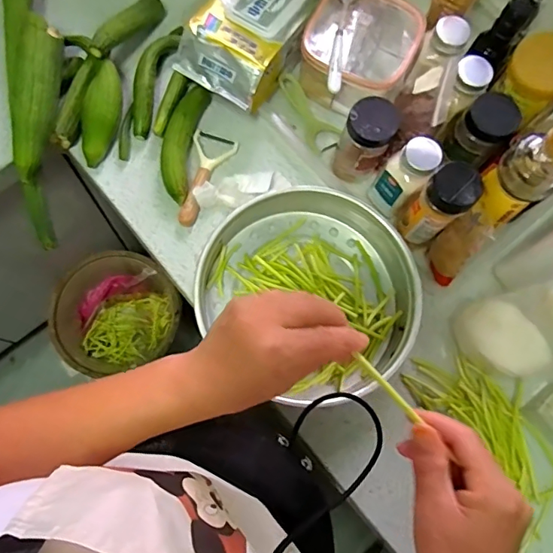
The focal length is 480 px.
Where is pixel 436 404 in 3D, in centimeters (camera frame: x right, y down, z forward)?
(18.7, 15.2, 58.1)

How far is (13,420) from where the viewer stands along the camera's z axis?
0.335 m

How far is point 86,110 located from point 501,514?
2.015 ft

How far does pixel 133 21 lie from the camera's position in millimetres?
654

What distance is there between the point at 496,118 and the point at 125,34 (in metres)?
0.480

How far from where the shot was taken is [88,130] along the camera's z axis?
2.011 feet

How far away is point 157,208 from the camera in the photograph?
63.7 cm

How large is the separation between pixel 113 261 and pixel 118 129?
20.95 inches

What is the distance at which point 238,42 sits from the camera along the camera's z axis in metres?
0.590

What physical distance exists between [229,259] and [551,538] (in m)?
0.503

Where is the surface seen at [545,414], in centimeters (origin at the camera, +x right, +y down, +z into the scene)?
(31.3, 16.3, 58.7)

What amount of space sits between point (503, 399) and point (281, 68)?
0.507 metres

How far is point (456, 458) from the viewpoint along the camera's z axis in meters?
0.318

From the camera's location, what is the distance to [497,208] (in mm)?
543

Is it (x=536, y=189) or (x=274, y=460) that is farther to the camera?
(x=536, y=189)

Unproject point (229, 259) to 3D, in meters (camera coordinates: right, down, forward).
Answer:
(-0.062, -0.022, 0.623)

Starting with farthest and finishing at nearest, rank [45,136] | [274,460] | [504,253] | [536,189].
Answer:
1. [504,253]
2. [45,136]
3. [536,189]
4. [274,460]

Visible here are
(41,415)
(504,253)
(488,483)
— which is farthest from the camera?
(504,253)

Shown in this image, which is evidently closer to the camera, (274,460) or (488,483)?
(488,483)

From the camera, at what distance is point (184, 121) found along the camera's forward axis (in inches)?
25.10

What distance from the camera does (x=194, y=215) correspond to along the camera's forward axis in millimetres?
626
